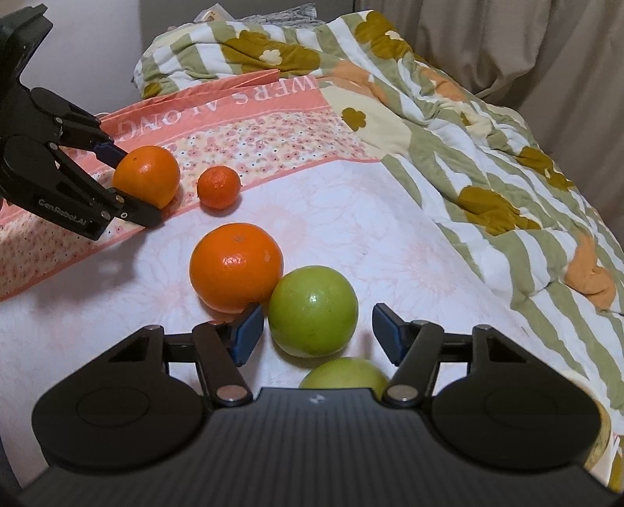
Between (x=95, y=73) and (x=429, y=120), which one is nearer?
(x=429, y=120)

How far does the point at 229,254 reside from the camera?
16.1 centimetres

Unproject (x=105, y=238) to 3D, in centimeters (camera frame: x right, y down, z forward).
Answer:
(-17.7, -0.1, 19.8)

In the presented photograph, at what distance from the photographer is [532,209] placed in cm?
57.5

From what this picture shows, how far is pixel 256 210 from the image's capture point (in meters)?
0.237

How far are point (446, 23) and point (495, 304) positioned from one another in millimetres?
1249

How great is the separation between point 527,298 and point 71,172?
0.669 m

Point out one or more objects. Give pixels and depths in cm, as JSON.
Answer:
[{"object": "large orange", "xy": [146, 179], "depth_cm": 19.1}, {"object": "rumpled green-striped quilt", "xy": [488, 156], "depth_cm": 70.0}, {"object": "green apple", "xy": [312, 310], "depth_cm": 14.2}, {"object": "small mandarin", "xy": [218, 187], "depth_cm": 21.3}]

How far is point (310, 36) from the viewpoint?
2.880 ft

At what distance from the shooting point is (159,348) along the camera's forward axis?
7.4cm

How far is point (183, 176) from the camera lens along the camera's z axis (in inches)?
9.87

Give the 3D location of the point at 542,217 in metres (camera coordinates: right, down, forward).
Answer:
(0.568, -0.056, 0.562)

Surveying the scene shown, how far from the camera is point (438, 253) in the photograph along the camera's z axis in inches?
9.47

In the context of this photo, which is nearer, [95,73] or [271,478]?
[271,478]

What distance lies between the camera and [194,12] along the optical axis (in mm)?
885

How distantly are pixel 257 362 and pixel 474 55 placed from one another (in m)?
1.325

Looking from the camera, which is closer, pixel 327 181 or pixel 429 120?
pixel 327 181

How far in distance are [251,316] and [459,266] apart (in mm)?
200
